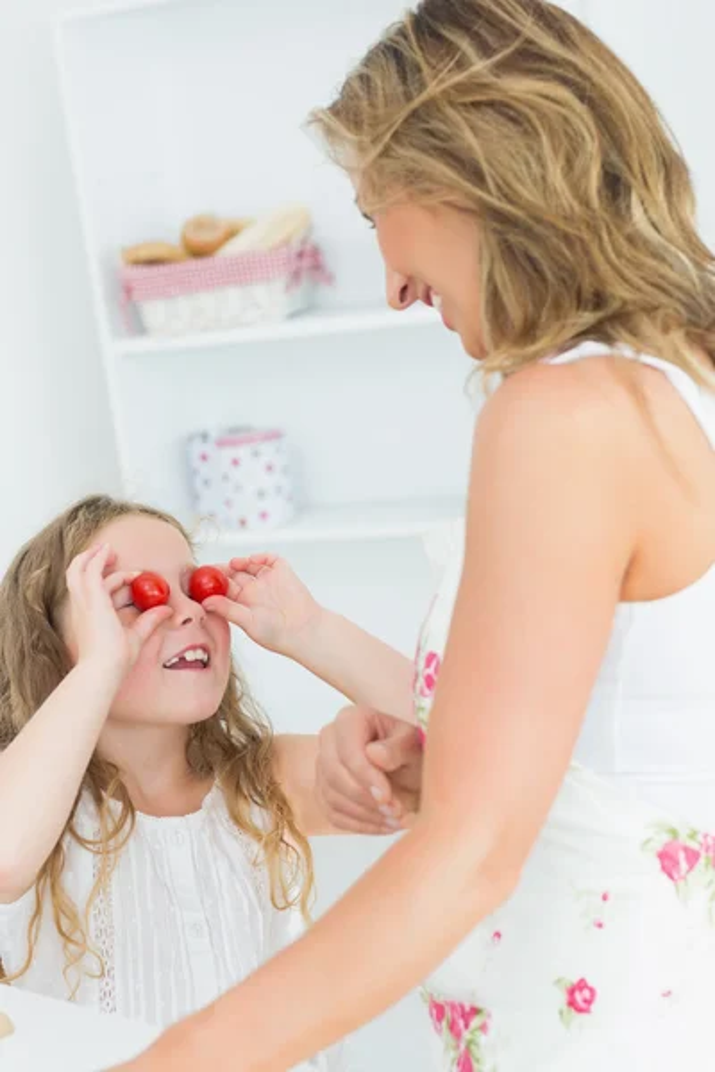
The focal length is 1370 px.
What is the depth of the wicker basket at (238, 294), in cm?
224.6
